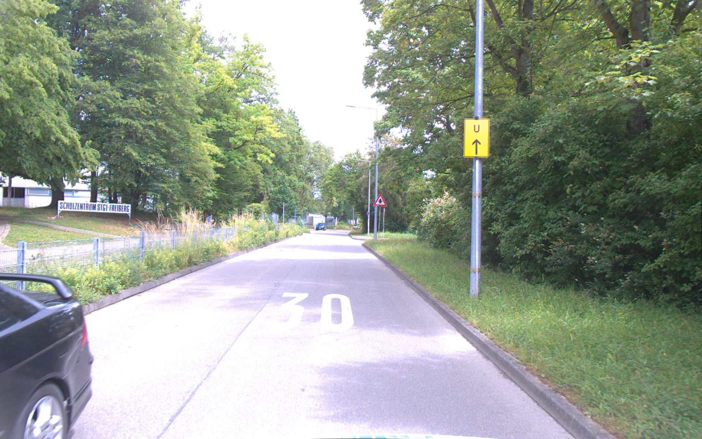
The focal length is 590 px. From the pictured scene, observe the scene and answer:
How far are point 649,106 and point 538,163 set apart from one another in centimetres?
284

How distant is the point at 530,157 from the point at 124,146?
29.3 meters

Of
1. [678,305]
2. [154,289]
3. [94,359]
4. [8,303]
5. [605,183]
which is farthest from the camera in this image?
[154,289]

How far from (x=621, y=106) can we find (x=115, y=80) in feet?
112

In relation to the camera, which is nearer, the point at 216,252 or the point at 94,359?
the point at 94,359

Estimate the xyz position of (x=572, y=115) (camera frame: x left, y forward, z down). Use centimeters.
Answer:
(-362, 994, -161)

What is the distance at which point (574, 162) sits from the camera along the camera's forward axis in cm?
902

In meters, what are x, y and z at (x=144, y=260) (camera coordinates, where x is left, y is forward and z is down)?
(4.45, 12.37, 0.89)

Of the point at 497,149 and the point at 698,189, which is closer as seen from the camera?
the point at 698,189

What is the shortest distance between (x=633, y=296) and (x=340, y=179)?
70542 mm

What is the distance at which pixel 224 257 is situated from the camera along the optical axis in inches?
789

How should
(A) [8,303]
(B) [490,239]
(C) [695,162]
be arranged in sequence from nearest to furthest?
(A) [8,303] < (C) [695,162] < (B) [490,239]

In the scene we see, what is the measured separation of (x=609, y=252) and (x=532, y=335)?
3.41m

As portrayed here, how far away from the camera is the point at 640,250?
9260mm

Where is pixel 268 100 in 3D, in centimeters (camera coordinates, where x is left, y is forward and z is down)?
(914, 6135, -1139)

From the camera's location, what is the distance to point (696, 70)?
7.61m

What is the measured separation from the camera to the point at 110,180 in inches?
1308

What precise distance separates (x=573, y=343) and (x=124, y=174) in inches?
1262

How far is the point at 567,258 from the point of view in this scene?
389 inches

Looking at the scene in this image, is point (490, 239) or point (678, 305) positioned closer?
point (678, 305)

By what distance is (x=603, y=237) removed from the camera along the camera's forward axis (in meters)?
9.15

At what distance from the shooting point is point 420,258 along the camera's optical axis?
17.8m

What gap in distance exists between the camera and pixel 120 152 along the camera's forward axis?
3337cm
